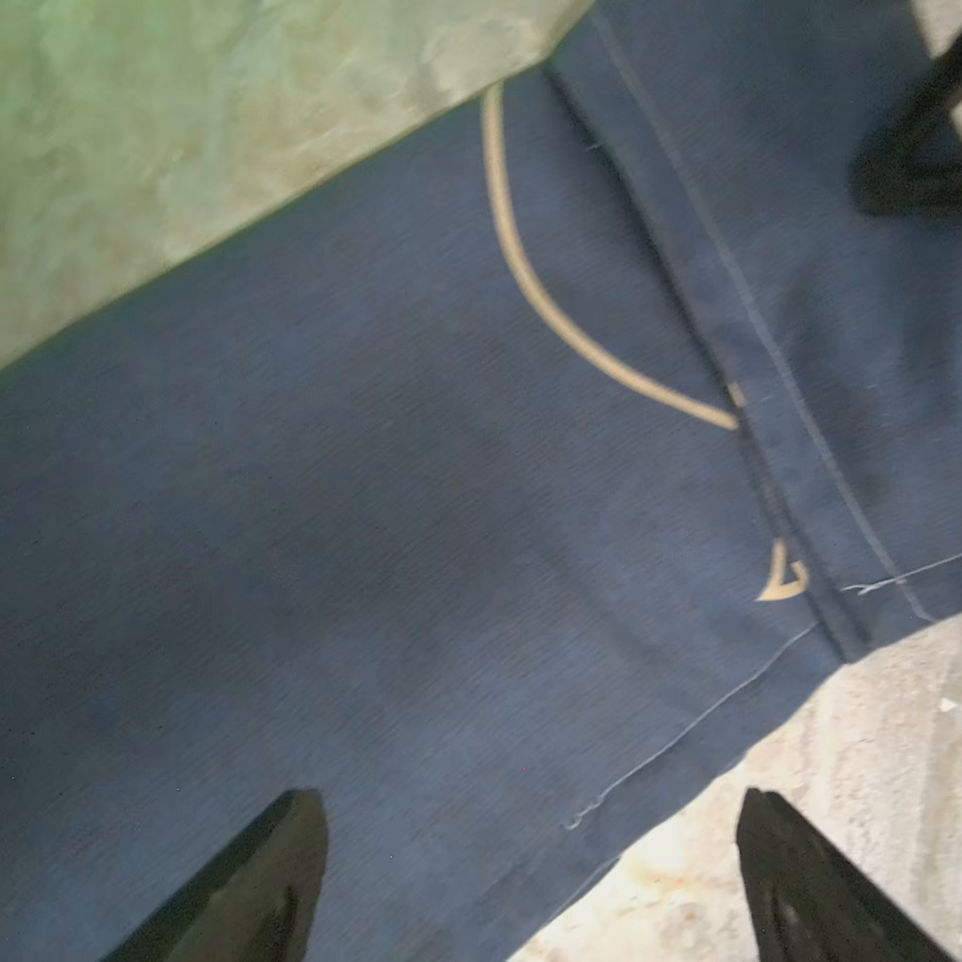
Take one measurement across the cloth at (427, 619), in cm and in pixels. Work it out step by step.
Physical size ≈ 22.2 cm
Edges: (207, 252), (587, 886)
Size in the image = sqrt((587 - 207)^2 + (886 - 252)^2) = 739 px
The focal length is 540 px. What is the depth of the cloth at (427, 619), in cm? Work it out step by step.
Distance from the camera = focal length * physical size / size in the image = 540 * 22.2 / 739 = 16.2 cm
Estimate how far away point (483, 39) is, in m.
0.179
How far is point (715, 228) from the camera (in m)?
0.180
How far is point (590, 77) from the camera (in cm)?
18.1
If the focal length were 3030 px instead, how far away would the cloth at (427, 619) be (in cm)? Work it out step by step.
Distance from the camera = focal length * physical size / size in the image = 3030 * 22.2 / 739 = 91.0 cm
